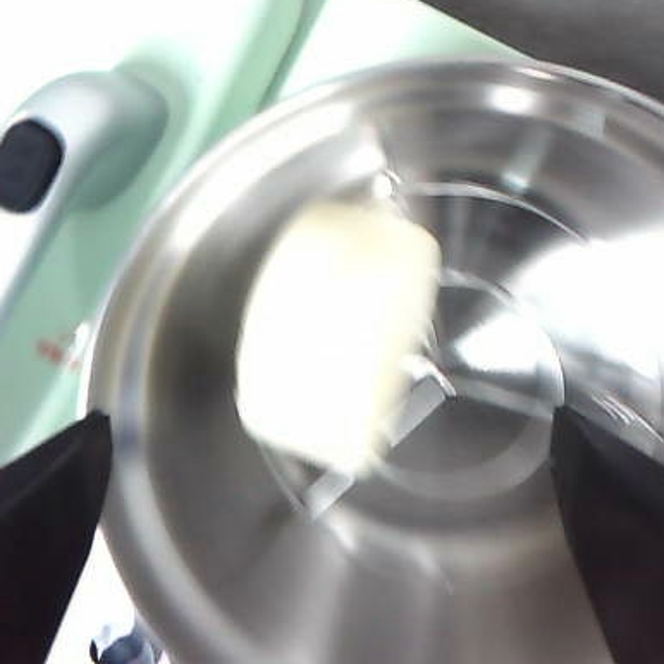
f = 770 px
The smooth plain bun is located 5.4 cm from the end effector's fingertips.
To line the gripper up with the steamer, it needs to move 3.2 cm right.
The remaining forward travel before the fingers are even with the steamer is 7.3 cm.
